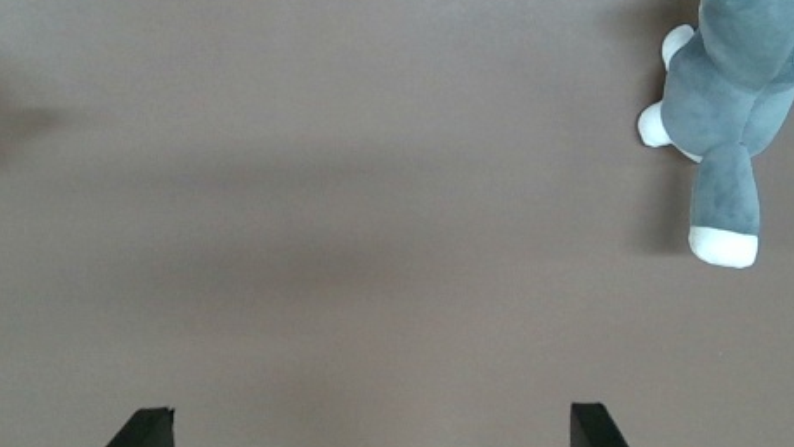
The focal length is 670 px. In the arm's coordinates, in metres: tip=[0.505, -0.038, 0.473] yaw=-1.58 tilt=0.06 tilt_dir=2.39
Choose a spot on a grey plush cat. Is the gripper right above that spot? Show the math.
Grey plush cat: pixel (787, 2)
Spot straight below the gripper: (421, 152)
Offset right in the picture ≈ 0.259 m
Offset up in the picture ≈ 0.122 m
Picture right, in the arm's axes = (cos(yaw), sin(yaw)) = (cos(-1.58), sin(-1.58)) = (-0.009, -1.000)
Picture up, in the arm's axes = (-sin(yaw), cos(yaw)) = (1.000, -0.009)
Move = offset right * picture right + offset up * picture up = 0.259 * (-0.009, -1.000) + 0.122 * (1.000, -0.009) = (0.120, -0.260) m
Goal = tip + move = (0.505, -0.038) + (0.120, -0.260) = (0.625, -0.298) m
Length of the move = sqrt(0.120^2 + (-0.260)^2) = 0.286 m
Lined up (within 0.02 m)? 0.286 >= 0.02, so no
